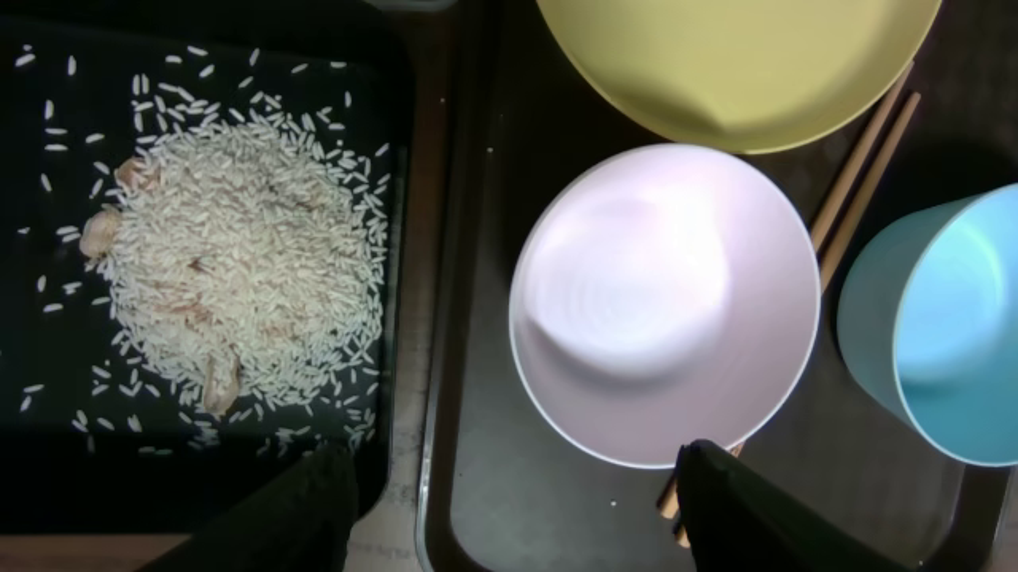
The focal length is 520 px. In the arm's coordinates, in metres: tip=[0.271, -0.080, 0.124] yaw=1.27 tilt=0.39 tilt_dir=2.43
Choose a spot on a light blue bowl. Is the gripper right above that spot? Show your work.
Light blue bowl: pixel (928, 309)
Going straight down, the gripper lands at: (461, 333)
Error right in the picture ≈ 0.231 m
Error up in the picture ≈ 0.009 m
Picture right, in the arm's axes = (cos(yaw), sin(yaw)) = (cos(1.27), sin(1.27)) = (0.296, 0.955)
Picture up, in the arm's axes = (-sin(yaw), cos(yaw)) = (-0.955, 0.296)
Move = error right × picture right + error up × picture up = 0.231 × (0.296, 0.955) + 0.009 × (-0.955, 0.296) = (0.060, 0.223) m
Target = tip + move = (0.271, -0.080) + (0.060, 0.223) = (0.331, 0.143) m
Length of the move = √(0.060² + 0.223²) = 0.231 m
Lined up (within 0.02 m)? 0.231 ≥ 0.02, so no
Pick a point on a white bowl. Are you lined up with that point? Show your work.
White bowl: pixel (665, 294)
Going straight down, the gripper lands at: (461, 333)
Error right in the picture ≈ 0.090 m
Error up in the picture ≈ 0.016 m
Picture right, in the arm's axes = (cos(yaw), sin(yaw)) = (cos(1.27), sin(1.27)) = (0.296, 0.955)
Picture up, in the arm's axes = (-sin(yaw), cos(yaw)) = (-0.955, 0.296)
Move = error right × picture right + error up × picture up = 0.090 × (0.296, 0.955) + 0.016 × (-0.955, 0.296) = (0.011, 0.091) m
Target = tip + move = (0.271, -0.080) + (0.011, 0.091) = (0.282, 0.011) m
Length of the move = √(0.011² + 0.091²) = 0.092 m
Lined up (within 0.02 m)? 0.092 ≥ 0.02, so no
